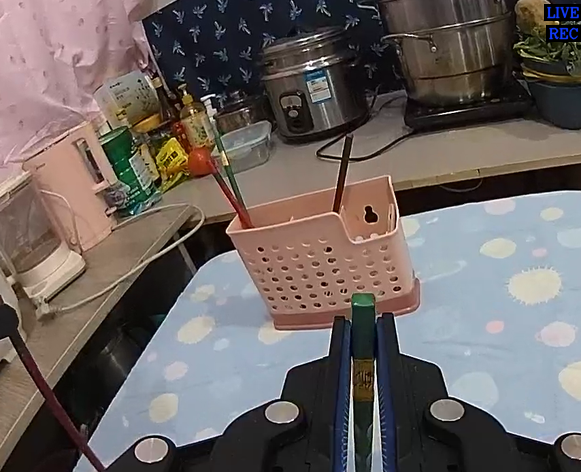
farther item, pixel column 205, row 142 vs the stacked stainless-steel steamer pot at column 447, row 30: Pixel column 205, row 142
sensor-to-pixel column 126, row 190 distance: 0.988m
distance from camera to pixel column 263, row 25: 1.188m
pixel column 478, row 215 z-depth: 0.575m
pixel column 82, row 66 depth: 1.094m
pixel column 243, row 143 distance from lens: 0.987m
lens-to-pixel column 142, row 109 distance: 1.298m
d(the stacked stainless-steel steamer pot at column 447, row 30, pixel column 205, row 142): 0.767m
